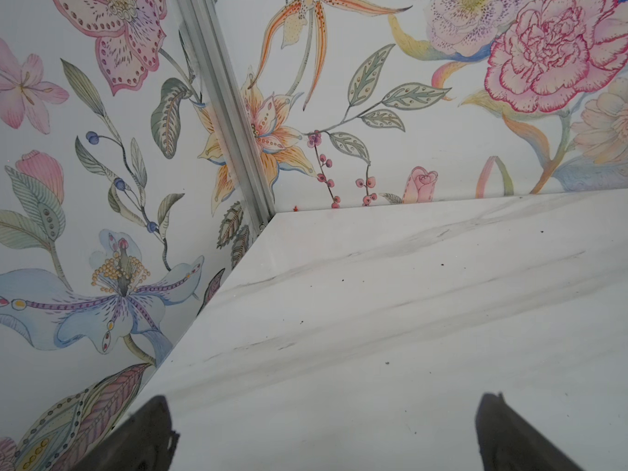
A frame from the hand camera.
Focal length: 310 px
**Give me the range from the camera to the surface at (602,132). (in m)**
0.376

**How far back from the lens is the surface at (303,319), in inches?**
11.9

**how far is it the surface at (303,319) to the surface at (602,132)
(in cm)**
42.8

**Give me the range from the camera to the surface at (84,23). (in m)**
0.304

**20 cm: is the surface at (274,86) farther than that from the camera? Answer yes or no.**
Yes

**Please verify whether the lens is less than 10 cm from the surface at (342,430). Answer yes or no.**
No

